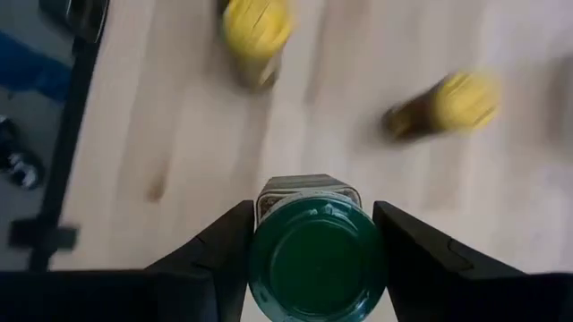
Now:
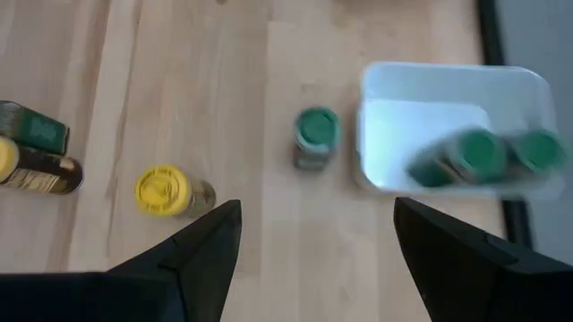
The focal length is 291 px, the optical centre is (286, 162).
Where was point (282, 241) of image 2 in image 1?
[479, 179]
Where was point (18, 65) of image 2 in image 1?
out of view
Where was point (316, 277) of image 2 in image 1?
[506, 218]
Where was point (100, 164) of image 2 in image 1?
[295, 65]
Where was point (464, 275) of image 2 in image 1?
on the gripper
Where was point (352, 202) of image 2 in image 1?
[545, 151]
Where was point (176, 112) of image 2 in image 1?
[381, 22]
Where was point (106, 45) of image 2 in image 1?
out of view
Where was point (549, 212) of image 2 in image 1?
out of view
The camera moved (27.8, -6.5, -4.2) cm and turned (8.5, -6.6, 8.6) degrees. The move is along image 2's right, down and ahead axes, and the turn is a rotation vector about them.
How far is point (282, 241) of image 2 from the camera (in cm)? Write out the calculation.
In image 1: (479, 179)
Lens distortion: small
Corrected for the turn = (479, 179) rotated by (-8.5, 6.6, -8.6) degrees = (538, 191)
Disparity in x = 538 - 282 = 256 px
Pixels from centre = 538 - 286 = 252 px
Depth = (focal length · move right - pixels from centre · move ahead) / disparity = (291 · 27.8 - 252 · (-4.2)) / 256 = (8089.8 - (-1058.4)) / 256 = 9148.2 / 256 = 35.7 cm
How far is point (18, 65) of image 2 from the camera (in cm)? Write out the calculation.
In image 1: out of view, so can't triangulate
Depth by eye ≈ 40.8 cm
